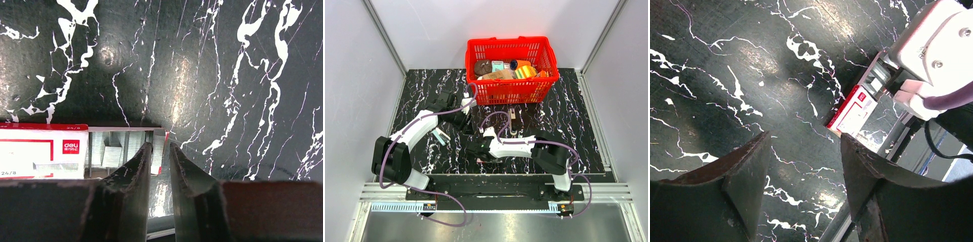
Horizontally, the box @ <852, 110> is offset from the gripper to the right.
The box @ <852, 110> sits 28 centimetres from the camera.
